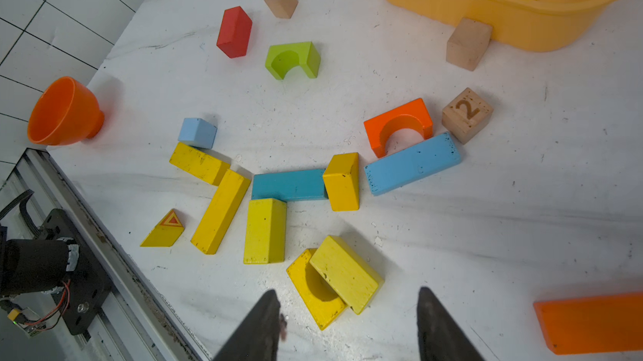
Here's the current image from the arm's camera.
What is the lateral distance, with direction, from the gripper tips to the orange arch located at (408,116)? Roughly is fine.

Right by 6 cm.

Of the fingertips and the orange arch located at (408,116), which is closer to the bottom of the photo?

The fingertips.

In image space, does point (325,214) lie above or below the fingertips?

Above.

